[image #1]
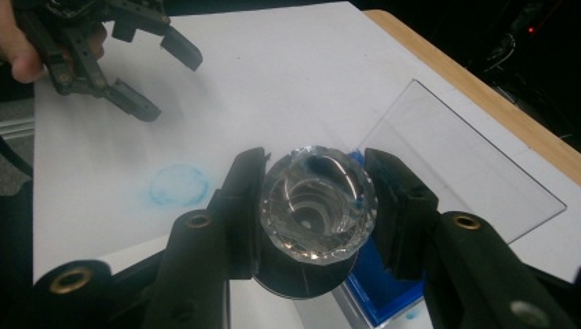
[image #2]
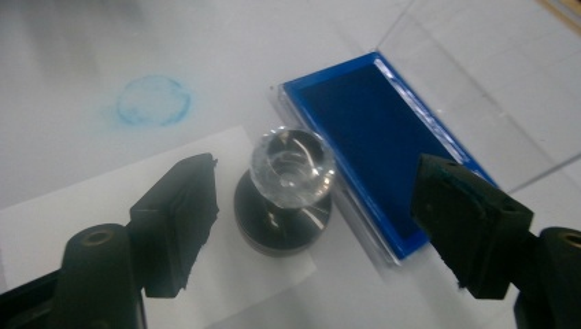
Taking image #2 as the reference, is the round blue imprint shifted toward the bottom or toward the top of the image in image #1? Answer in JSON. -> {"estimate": "toward the bottom"}
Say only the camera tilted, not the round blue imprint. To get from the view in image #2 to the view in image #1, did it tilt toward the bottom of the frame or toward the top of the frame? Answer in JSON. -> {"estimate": "toward the top of the frame"}
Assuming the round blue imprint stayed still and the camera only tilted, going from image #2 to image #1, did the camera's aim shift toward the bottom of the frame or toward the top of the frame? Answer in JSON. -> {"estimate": "toward the top of the frame"}
